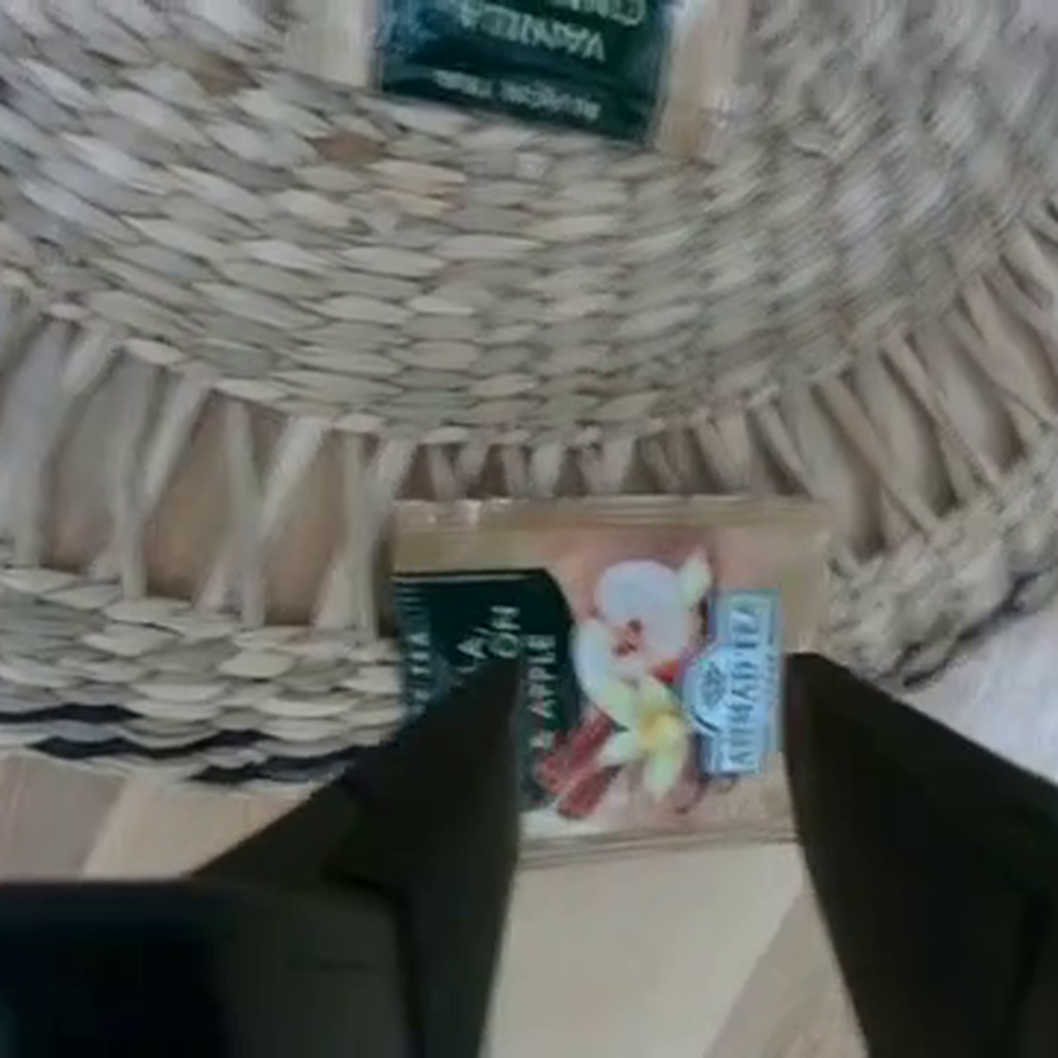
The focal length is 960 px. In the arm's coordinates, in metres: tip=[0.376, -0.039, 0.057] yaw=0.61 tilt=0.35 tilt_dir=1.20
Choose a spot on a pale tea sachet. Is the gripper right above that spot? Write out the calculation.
Pale tea sachet: at (606, 630)
Going straight down, the gripper lands at: (533, 599)
Error right in the picture ≈ 0.013 m
Error up in the picture ≈ -0.006 m
Picture right, in the arm's axes = (cos(yaw), sin(yaw)) = (cos(0.61), sin(0.61)) = (0.820, 0.573)
Picture up, in the arm's axes = (-sin(yaw), cos(yaw)) = (-0.573, 0.820)
Move = error right * picture right + error up * picture up = 0.013 * (0.820, 0.573) + (-0.006) * (-0.573, 0.820) = (0.014, 0.003) m
Target = tip + move = (0.376, -0.039) + (0.014, 0.003) = (0.390, -0.036) m
Distance to move = sqrt(0.014^2 + 0.003^2) = 0.014 m
Lined up (within 0.02 m)? 0.014 < 0.02, so yes
